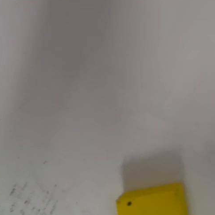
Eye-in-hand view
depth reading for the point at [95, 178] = 15.7 centimeters
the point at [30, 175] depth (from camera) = 17.0 centimeters
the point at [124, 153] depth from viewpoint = 15.1 centimeters
